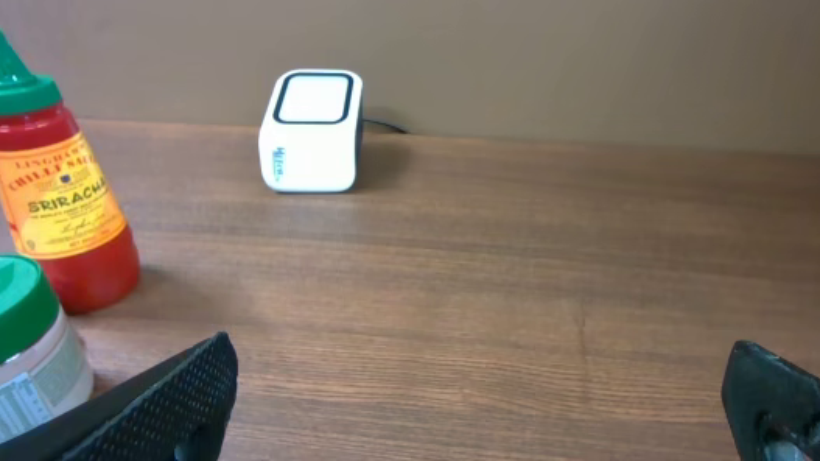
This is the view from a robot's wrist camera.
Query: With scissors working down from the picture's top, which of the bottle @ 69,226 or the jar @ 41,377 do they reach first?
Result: the bottle
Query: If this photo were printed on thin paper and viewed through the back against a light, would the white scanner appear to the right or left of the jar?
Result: left
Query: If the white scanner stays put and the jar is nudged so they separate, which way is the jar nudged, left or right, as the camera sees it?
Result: left
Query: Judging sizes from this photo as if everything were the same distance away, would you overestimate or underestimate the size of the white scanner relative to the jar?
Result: underestimate
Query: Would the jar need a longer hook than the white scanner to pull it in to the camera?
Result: no
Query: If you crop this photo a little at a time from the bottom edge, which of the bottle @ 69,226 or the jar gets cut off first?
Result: the jar
